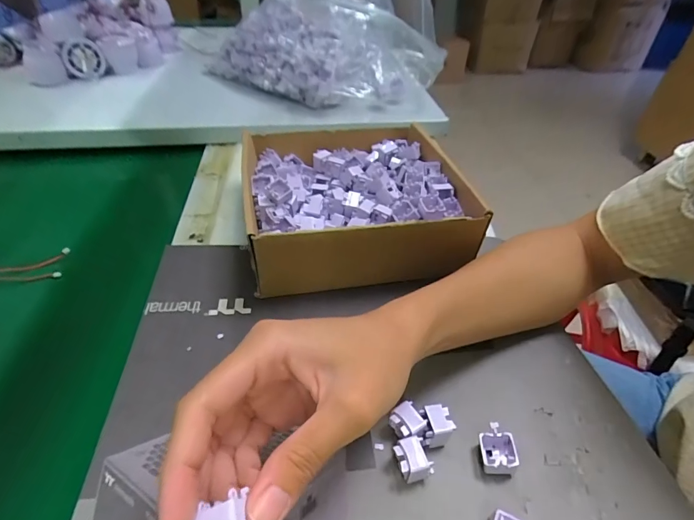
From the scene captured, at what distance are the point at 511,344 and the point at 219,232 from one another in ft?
0.972

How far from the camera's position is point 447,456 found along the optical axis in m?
0.251

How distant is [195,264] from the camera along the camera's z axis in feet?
1.236

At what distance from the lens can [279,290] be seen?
1.100 ft

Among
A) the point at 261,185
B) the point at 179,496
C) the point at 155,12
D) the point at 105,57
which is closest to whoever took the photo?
the point at 179,496

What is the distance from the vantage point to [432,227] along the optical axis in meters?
0.325

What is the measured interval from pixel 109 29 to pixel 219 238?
24.75 inches

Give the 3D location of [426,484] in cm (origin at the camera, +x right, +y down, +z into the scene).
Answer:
(4.8, 13.6, 23.7)

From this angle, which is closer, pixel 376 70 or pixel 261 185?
pixel 261 185

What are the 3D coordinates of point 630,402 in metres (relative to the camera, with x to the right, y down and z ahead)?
(0.338, 0.170, 0.468)

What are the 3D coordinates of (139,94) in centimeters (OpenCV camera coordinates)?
(-36.6, -29.1, 69.3)

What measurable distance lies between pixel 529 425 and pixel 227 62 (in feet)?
2.256

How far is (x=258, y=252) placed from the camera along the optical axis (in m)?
0.303

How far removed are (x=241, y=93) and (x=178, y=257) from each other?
38.9cm

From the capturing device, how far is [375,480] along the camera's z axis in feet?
0.777

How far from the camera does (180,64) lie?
0.714 meters

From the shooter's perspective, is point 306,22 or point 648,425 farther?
point 306,22

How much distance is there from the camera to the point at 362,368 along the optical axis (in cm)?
18.7

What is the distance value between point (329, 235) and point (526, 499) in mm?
213

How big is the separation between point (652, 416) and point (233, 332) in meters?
0.475

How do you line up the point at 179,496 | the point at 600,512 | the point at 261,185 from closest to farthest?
the point at 179,496 < the point at 600,512 < the point at 261,185

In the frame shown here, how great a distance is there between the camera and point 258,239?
0.969ft

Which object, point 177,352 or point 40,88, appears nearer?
point 177,352
